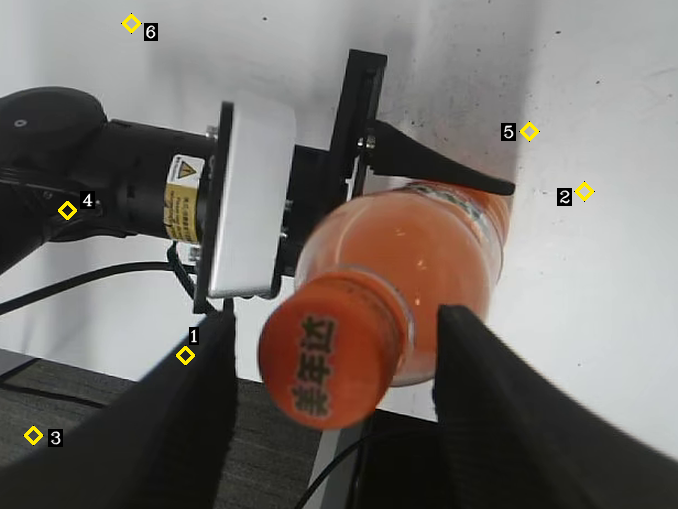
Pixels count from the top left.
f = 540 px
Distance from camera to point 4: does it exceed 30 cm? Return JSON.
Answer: {"answer": false}
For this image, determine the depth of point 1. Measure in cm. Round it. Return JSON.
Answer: {"answer_cm": 10}
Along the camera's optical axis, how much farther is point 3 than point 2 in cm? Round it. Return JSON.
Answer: {"answer_cm": 148}
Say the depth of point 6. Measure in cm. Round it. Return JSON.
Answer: {"answer_cm": 39}
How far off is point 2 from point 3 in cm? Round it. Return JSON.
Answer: {"answer_cm": 196}
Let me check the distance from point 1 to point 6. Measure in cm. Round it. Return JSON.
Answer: {"answer_cm": 37}
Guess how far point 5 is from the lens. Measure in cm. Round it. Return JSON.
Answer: {"answer_cm": 31}
